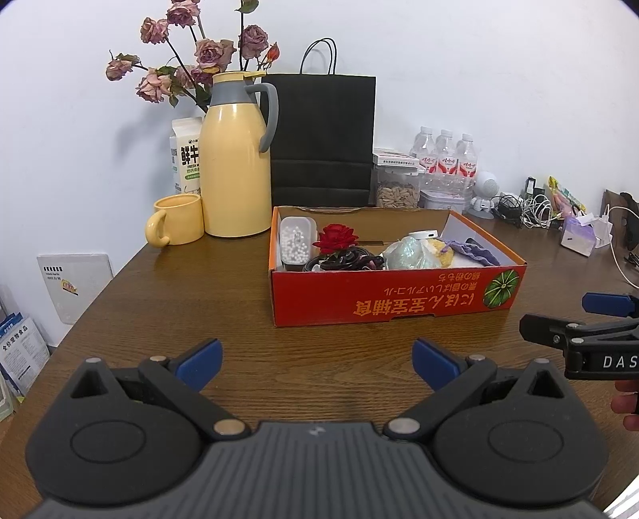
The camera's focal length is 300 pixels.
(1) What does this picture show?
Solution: A black gripper is in front of a brown wooden table that holds a red box of small items, a yellow jug, a yellow mug, a black paper bag and some plastic bottles.
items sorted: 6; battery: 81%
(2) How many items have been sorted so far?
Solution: So far, 6 items have been sorted.
(3) Of the point at x=421, y=463 and the brown wooden tabletop at x=192, y=304, which lies nearer to the camera?
Solution: the point at x=421, y=463
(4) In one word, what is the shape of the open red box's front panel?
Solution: Rectangular
(5) Between the point at x=257, y=499 and the point at x=136, y=355, which is nearer the lens?
Solution: the point at x=257, y=499
